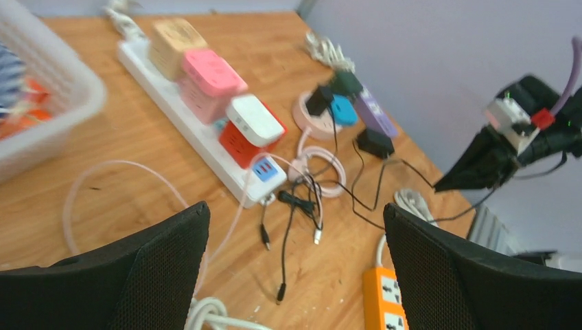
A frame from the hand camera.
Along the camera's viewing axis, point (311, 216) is 457 mm out.
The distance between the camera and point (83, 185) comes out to 325 mm.
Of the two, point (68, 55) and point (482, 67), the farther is point (482, 67).
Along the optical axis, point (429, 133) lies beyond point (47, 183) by 479 mm.
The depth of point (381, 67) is 800 mm.
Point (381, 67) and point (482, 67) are 240 mm apart.
